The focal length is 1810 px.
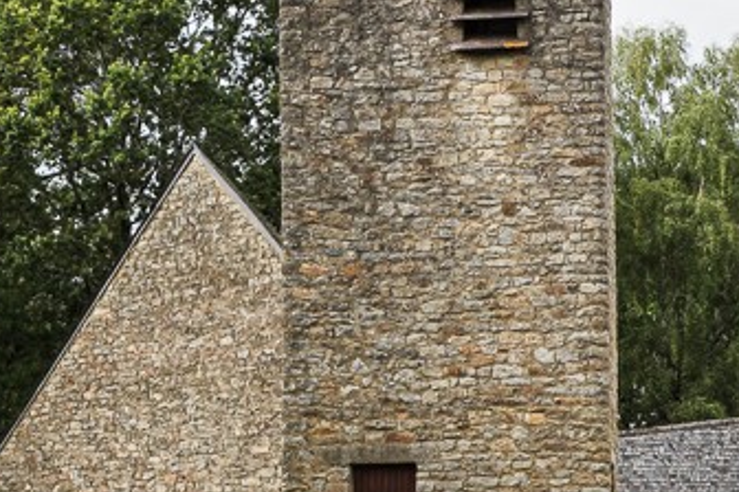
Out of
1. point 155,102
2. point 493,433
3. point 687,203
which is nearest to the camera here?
point 493,433

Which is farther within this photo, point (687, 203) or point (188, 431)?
point (687, 203)

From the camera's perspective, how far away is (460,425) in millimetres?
17477

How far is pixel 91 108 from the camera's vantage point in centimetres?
3070

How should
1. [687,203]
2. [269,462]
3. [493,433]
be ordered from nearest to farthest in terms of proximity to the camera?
[493,433]
[269,462]
[687,203]

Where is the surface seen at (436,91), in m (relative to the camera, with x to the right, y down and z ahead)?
(0.66, -1.54, 17.85)

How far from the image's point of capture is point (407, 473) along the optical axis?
693 inches

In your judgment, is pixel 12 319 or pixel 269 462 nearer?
pixel 269 462

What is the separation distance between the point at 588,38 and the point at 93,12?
14963 millimetres

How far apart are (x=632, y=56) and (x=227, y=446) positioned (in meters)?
20.2

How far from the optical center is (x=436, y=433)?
17506 mm

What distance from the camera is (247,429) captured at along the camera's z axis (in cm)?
2353

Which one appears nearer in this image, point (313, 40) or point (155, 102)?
point (313, 40)

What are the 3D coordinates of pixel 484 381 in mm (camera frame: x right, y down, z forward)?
(1112, 1296, 17474)

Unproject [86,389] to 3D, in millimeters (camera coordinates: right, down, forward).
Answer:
(-3846, 1952, 24953)

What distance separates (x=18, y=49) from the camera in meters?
31.0

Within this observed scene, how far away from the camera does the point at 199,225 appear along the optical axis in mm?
24334

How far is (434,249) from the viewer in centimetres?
1769

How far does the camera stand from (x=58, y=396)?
2519 cm

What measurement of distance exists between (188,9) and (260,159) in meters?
2.98

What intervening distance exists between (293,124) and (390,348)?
2.43 m

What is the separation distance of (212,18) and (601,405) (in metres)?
17.1

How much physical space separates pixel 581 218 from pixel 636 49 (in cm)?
2419
